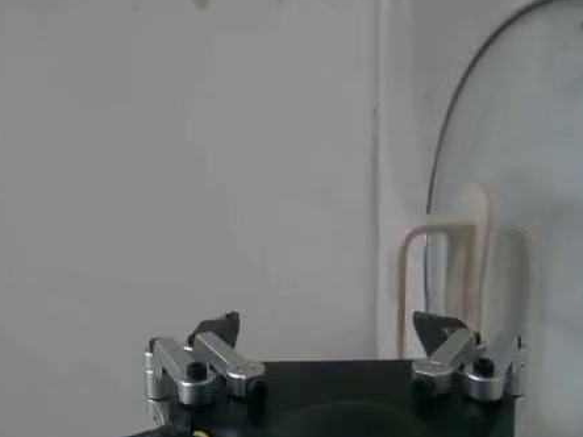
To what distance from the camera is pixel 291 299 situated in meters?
0.599

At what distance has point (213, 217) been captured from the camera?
1.921 ft

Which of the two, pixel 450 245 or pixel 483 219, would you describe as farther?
pixel 450 245

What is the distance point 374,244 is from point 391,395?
1.462 ft

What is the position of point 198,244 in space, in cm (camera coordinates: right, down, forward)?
(-12.6, 3.5, 58.9)

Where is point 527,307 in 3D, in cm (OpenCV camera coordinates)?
(12.9, 4.9, 23.2)

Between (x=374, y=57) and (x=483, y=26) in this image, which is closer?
(x=483, y=26)

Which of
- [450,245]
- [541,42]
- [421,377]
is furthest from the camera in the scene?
[450,245]

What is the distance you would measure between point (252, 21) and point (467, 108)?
1.172 ft

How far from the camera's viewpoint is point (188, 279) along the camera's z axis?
594mm

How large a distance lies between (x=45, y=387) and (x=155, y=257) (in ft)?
0.797

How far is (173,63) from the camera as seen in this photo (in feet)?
1.845

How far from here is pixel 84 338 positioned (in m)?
0.600

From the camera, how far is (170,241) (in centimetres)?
58.8

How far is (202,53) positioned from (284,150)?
0.164 meters

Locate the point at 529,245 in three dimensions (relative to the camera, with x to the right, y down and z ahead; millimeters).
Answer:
(128, 14, 227)

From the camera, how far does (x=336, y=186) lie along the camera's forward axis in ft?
1.908

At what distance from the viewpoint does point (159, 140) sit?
57.3 cm

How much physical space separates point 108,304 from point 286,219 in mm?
270

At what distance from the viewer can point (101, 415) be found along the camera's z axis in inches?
24.13

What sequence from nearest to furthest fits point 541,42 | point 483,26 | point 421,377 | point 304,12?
1. point 421,377
2. point 541,42
3. point 483,26
4. point 304,12

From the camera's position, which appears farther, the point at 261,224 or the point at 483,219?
the point at 261,224

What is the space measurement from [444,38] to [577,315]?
0.240 meters
